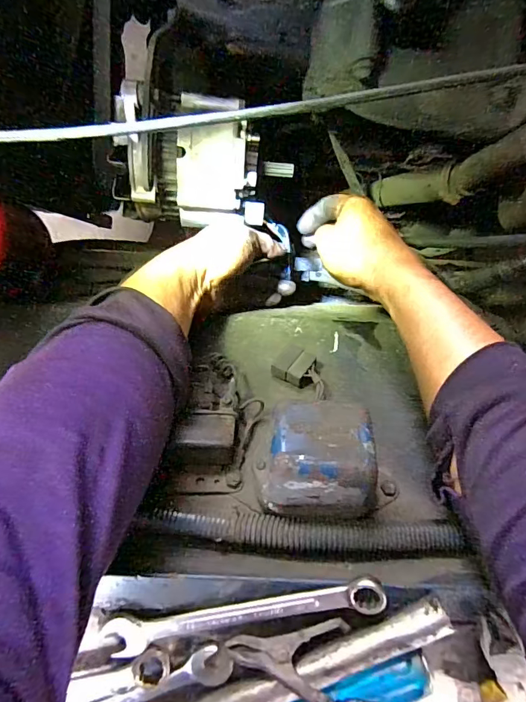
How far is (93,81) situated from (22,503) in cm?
38.4

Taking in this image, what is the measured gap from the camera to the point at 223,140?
39.9 cm

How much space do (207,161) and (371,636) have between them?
1.289ft

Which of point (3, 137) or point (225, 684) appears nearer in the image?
point (3, 137)

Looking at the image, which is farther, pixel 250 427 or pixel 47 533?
pixel 250 427

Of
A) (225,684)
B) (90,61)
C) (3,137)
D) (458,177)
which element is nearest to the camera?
(3,137)

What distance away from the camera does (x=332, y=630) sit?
0.269 meters

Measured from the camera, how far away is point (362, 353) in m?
0.401

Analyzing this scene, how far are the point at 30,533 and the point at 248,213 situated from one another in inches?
13.69

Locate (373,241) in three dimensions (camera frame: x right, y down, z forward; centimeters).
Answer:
(9.4, -9.3, 35.9)

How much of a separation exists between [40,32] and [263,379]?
34.1 centimetres

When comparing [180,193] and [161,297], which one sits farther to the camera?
[180,193]

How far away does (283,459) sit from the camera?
253 millimetres

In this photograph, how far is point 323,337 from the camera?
0.411 m

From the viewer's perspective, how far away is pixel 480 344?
28.9 centimetres

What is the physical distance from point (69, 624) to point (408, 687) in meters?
0.196

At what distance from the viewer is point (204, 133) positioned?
1.306 feet

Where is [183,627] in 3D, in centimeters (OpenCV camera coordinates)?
(-4.8, 16.8, 27.3)

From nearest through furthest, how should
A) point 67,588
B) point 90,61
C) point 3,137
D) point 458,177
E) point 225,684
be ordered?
point 67,588 → point 3,137 → point 225,684 → point 90,61 → point 458,177

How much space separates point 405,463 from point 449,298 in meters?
0.131

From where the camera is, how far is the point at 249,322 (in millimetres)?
421

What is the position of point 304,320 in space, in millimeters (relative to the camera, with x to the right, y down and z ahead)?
(41, -30, 427)

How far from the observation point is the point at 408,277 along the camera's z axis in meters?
0.332
